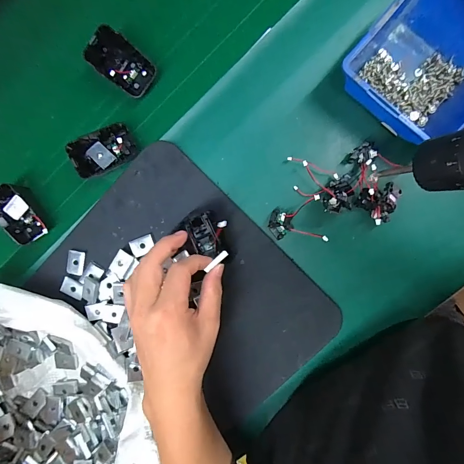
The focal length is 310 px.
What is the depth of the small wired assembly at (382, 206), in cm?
32.5
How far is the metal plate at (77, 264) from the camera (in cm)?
36.7
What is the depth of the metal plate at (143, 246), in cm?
35.5
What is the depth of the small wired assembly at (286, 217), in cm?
33.8
